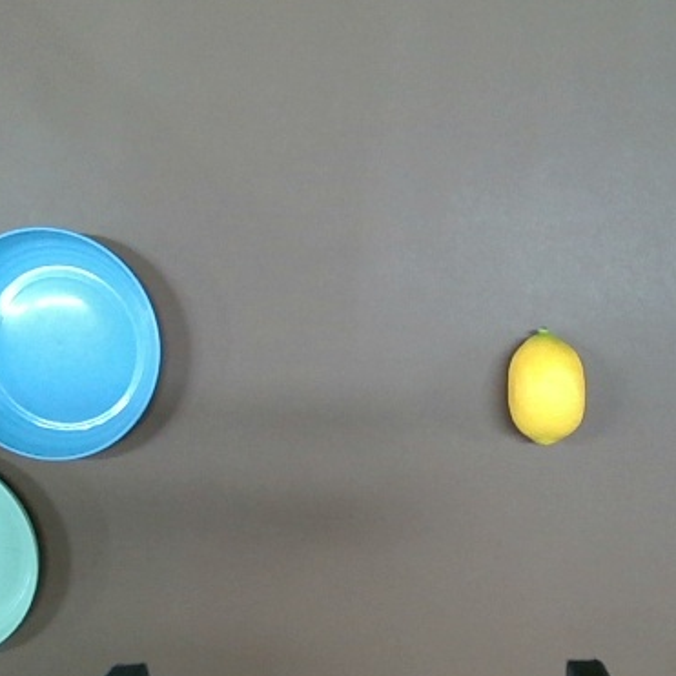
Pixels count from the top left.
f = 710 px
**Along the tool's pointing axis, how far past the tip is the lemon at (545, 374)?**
Around 38.6 centimetres to go.

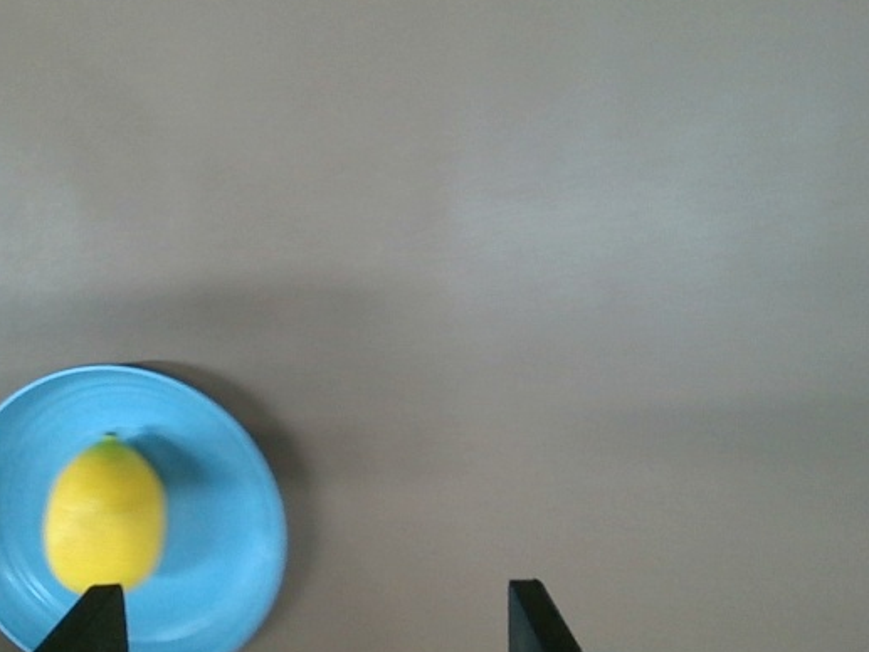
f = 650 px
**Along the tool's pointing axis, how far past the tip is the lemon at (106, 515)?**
Around 16.0 centimetres to go.

